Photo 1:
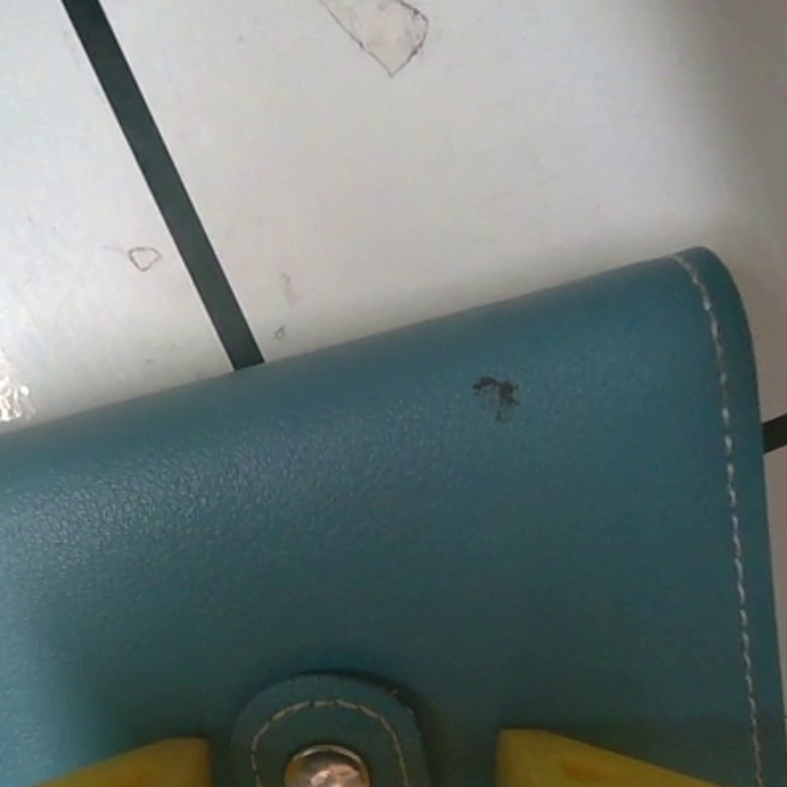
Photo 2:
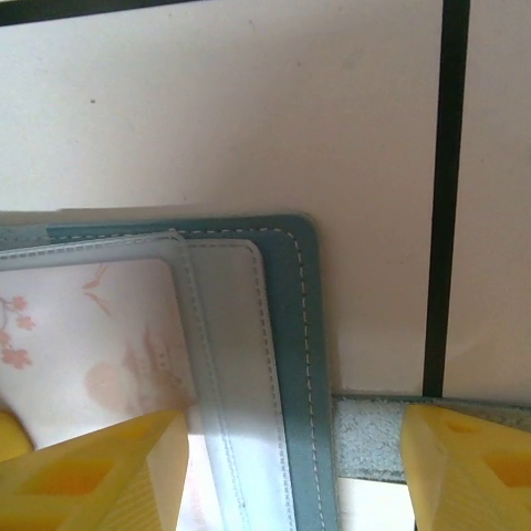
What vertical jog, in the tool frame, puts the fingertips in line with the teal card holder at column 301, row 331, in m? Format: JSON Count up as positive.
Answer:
{"up_m": 0.022}
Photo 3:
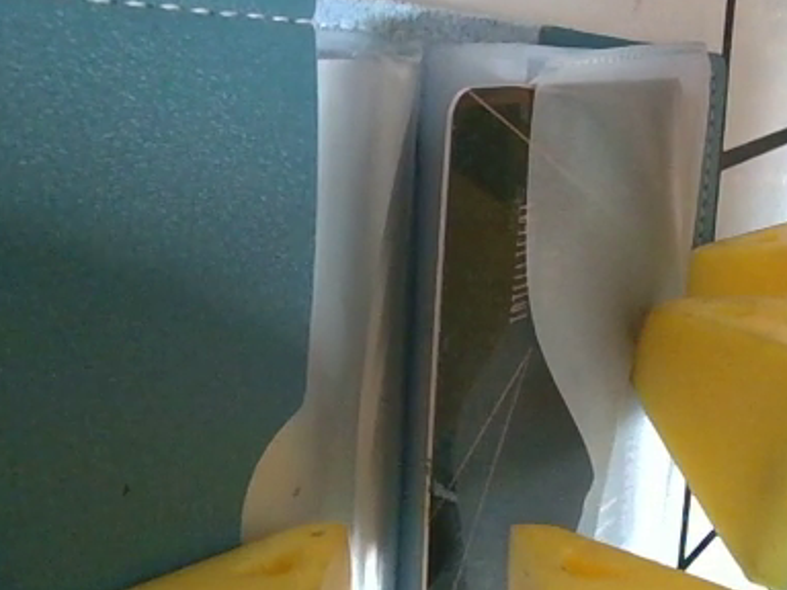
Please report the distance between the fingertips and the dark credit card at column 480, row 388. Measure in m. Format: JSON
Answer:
{"answer_m": 0.021}
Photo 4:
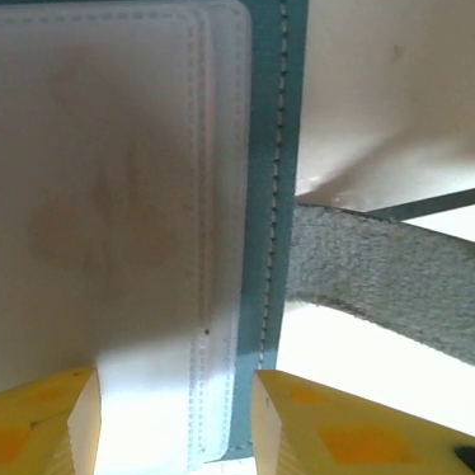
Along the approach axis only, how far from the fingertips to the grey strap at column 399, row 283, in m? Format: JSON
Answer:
{"answer_m": 0.009}
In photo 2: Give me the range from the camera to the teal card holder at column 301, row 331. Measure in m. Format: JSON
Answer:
{"answer_m": 0.089}
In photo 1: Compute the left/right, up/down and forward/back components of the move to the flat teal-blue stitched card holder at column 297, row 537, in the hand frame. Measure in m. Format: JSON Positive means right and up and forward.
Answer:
{"right_m": -0.006, "up_m": 0.031, "forward_m": 0.002}
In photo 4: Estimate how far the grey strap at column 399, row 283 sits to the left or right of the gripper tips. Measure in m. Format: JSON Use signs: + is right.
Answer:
{"right_m": 0.042}
